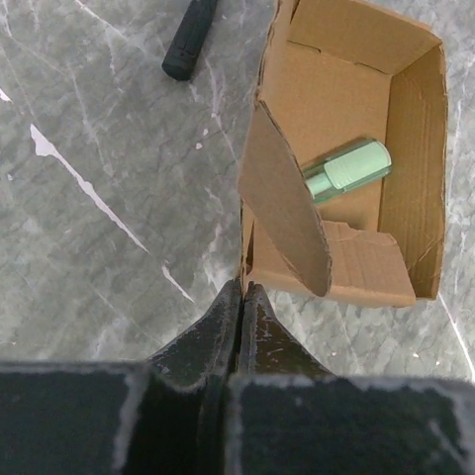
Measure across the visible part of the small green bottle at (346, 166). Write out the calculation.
Real span ≈ 2.7 cm
Opposite edges: (340, 151), (355, 188)
Span in the image = √((355 − 340)² + (188 − 151)²) = 40 px
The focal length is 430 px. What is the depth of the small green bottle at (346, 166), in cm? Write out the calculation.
Depth = focal length × real span ÷ span in the image = 430 × 2.7 ÷ 40 = 29.0 cm
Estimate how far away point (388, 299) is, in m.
0.222
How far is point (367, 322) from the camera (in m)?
0.281
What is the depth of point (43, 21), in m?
0.264
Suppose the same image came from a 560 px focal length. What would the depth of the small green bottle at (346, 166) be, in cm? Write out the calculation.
Depth = focal length × real span ÷ span in the image = 560 × 2.7 ÷ 40 = 37.8 cm
